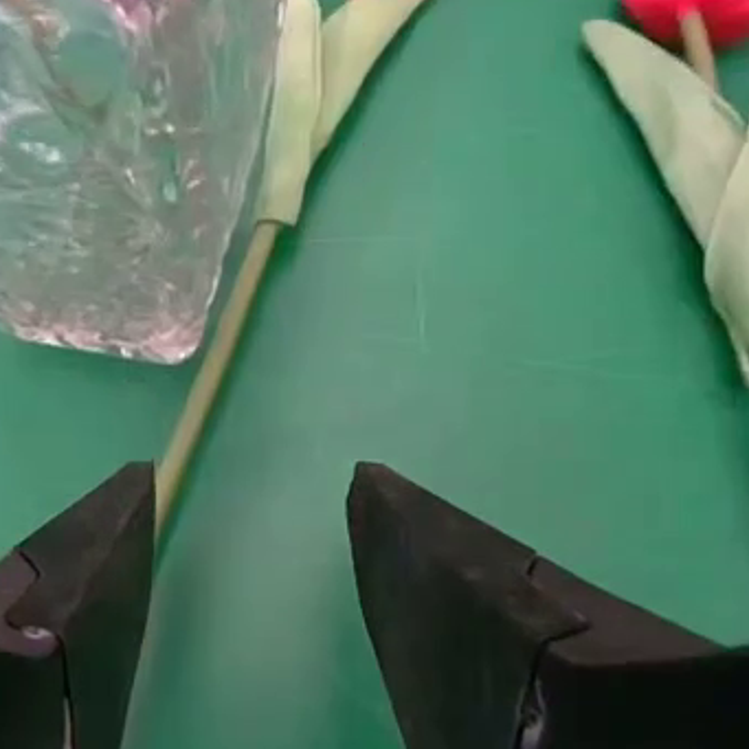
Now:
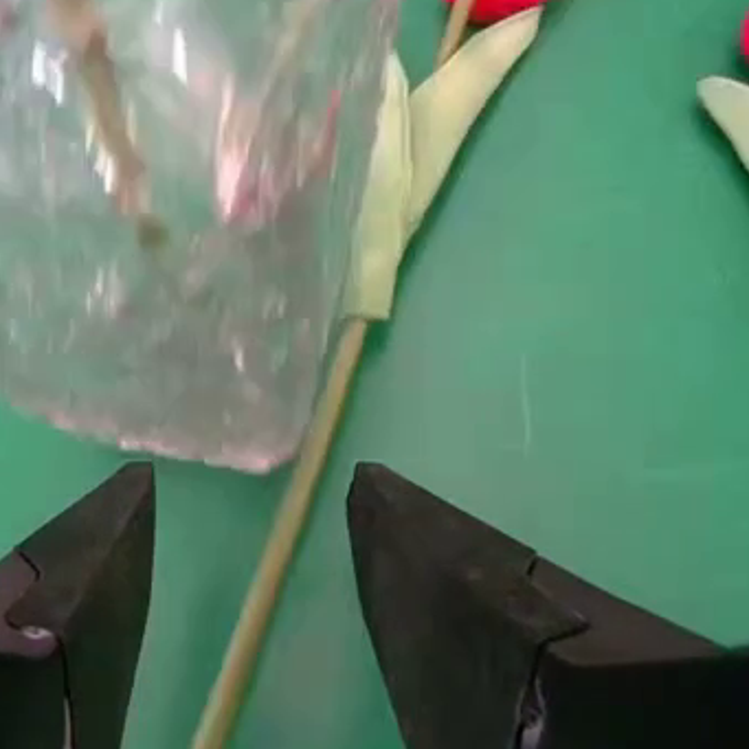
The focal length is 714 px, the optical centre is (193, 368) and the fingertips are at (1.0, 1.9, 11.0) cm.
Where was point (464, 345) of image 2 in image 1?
[368, 252]
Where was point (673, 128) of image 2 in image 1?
[560, 66]
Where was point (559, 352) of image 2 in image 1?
[452, 259]
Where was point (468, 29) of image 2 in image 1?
out of view
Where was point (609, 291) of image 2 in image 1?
[499, 206]
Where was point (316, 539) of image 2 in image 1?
[228, 423]
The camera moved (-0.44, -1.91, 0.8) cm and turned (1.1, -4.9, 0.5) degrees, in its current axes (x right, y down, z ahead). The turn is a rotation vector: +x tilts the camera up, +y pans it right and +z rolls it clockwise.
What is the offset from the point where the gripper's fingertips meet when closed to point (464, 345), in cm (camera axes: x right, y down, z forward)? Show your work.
Match in image 1: (368, 252)
Lens distortion: small
Corrected for the turn = (368, 252) rotated by (-1.1, 4.9, -0.5) degrees = (433, 261)
Disparity in y = 261 - 345 = -84 px
Pixels from centre = 261 - 368 = -107 px
Depth = (focal length × move down - pixels from centre × move ahead) / disparity = (714 × (-1.91) - (-107) × 0.8) / (-84) = (-1363.74 - (-85.6)) / (-84) = -1278.14 / (-84) = 15.2 cm
Right of the camera = (x - centre x) × depth / focal length = (464 - 193) × 15.2 / 714 = 5.8 cm
Down from the camera = (y - centre y) × depth / focal length = (345 - 368) × 15.2 / 714 = -0.5 cm
Offset = (right, down, depth) - fingertips = (5.8, -0.5, 15.2) - (1.0, 1.9, 11.0) = (4.8, -2.4, 4.2) cm
Between the fingers? no
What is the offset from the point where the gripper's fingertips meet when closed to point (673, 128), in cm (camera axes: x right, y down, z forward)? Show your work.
Match in image 1: (560, 66)
Lens distortion: small
Corrected for the turn = (560, 66) rotated by (-1.1, 4.9, -0.5) degrees = (635, 64)
Disparity in y = 64 - 128 = -64 px
Pixels from centre = 64 - 368 = -304 px
Depth = (focal length × move down - pixels from centre × move ahead) / disparity = (714 × (-1.91) - (-304) × 0.8) / (-64) = (-1363.74 - (-243.2)) / (-64) = -1120.54 / (-64) = 17.5 cm
Right of the camera ≈ 11.9 cm
Down from the camera ≈ -6.0 cm
Offset = (right, down, depth) - fingertips = (11.9, -6.0, 17.5) - (1.0, 1.9, 11.0) = (10.9, -7.9, 6.5) cm
Between the fingers? no
